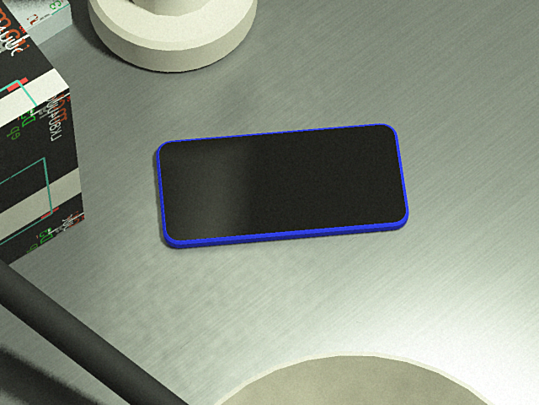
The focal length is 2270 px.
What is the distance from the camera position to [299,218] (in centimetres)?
147.8

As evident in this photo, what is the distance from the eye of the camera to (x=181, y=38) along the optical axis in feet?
4.956

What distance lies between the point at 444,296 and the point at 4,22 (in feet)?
1.100

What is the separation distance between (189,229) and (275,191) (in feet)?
0.206

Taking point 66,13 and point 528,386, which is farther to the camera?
point 66,13

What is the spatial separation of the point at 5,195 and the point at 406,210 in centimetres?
26.7

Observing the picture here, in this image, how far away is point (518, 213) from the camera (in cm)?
149.2

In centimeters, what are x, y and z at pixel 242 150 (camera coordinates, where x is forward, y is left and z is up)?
(150.1, 1.8, 3.4)

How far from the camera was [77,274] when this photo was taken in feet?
4.806

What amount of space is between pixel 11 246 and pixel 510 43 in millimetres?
372

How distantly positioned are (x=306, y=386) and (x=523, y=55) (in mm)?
301

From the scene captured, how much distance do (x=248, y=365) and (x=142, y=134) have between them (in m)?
0.182

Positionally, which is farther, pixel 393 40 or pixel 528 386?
pixel 393 40

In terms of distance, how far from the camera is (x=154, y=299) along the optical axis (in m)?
1.457

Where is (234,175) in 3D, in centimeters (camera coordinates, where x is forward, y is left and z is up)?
(149.2, 2.3, 1.7)

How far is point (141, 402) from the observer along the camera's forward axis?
1372 mm

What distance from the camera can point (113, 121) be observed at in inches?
59.84

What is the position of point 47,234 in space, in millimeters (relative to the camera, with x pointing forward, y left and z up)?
(1467, 143, -20)

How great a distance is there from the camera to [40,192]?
4.649 feet

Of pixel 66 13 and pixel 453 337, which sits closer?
pixel 453 337

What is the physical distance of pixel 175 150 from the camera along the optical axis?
1500 millimetres
